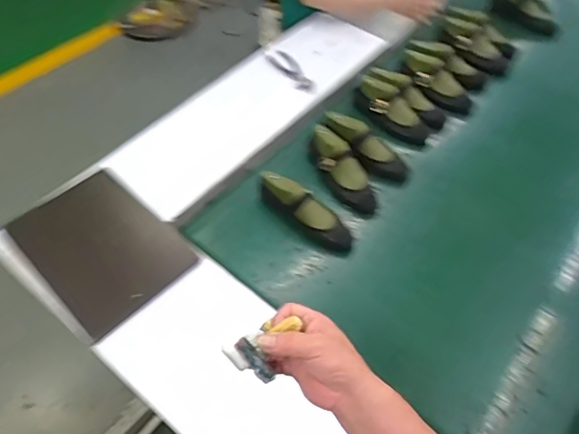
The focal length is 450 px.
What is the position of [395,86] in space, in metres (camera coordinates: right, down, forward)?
(0.265, -0.327, 1.120)

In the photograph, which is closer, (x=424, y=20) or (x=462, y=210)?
(x=462, y=210)

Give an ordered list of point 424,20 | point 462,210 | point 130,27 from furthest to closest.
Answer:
1. point 130,27
2. point 424,20
3. point 462,210

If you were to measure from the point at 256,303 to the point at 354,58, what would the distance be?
0.831 metres

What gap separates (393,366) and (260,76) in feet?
2.825

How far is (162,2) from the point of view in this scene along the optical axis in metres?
2.631

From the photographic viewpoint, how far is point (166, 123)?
4.858 feet

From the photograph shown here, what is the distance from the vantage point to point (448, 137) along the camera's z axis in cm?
112.4

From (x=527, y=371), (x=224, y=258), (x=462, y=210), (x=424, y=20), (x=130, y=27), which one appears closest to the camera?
(x=527, y=371)

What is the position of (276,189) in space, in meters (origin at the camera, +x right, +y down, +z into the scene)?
(-0.027, -0.058, 0.957)

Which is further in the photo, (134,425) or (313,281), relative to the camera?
(134,425)

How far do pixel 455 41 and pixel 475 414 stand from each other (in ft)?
3.272

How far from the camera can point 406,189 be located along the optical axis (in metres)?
1.064

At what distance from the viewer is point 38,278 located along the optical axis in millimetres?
860

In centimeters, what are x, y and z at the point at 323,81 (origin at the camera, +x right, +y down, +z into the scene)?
(11.0, -43.7, 145.1)

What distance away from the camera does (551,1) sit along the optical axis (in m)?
1.503

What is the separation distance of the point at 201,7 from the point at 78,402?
2109 millimetres

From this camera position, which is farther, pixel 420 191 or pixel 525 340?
pixel 420 191

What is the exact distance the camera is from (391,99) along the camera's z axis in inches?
44.60

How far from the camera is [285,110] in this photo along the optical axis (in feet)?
4.116

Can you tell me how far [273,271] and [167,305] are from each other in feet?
0.716

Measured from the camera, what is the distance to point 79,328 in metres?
0.815

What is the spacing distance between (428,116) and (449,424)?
736 millimetres
